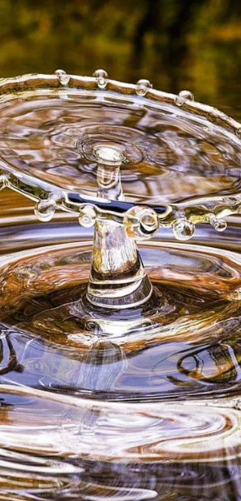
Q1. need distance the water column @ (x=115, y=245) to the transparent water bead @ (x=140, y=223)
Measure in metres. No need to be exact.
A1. 0.03m

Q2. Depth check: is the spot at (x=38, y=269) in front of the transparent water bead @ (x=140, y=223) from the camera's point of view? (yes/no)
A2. no

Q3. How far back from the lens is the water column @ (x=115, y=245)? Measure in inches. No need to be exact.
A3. 9in

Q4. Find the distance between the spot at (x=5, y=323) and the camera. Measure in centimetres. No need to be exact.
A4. 22cm

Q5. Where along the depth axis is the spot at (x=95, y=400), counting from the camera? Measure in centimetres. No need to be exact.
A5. 19cm

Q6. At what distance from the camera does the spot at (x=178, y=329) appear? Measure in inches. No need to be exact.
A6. 8in

